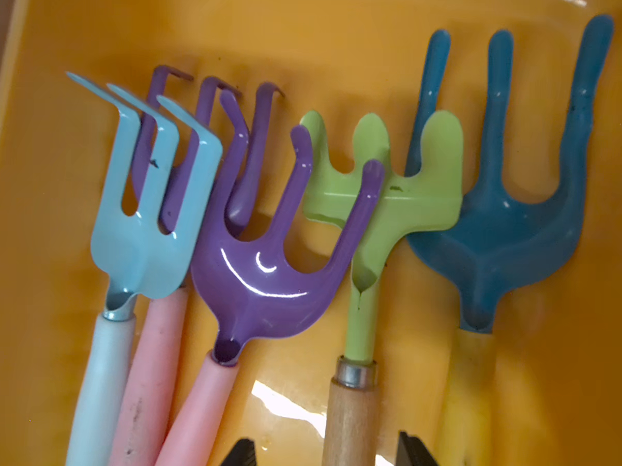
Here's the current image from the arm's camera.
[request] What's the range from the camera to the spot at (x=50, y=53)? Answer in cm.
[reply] 16.7 centimeters
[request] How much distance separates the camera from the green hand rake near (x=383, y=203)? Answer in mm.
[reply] 151 millimeters
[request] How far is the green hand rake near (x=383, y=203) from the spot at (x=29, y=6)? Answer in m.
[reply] 0.167 meters
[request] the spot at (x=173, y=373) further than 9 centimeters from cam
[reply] Yep
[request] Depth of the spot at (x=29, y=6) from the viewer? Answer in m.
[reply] 0.160 meters
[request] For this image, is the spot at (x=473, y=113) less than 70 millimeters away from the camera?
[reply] Nope
